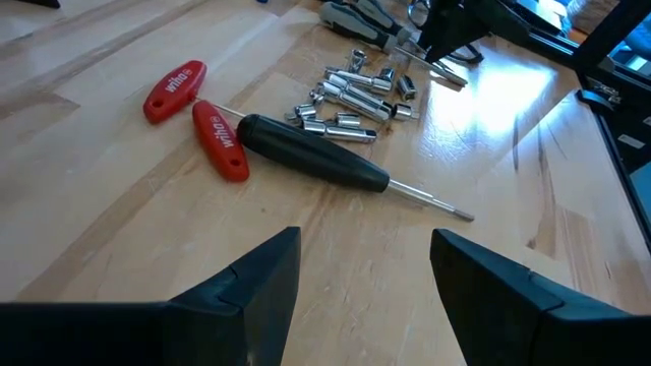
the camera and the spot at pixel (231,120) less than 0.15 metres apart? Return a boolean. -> false
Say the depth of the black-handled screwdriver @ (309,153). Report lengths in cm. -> about 24.2 centimetres
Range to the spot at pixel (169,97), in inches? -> about 9.8 inches
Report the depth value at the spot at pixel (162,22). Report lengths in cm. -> about 33.0 centimetres
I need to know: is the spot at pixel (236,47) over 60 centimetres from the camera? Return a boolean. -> false
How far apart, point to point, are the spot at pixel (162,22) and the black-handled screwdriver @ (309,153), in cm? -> about 22.7 centimetres
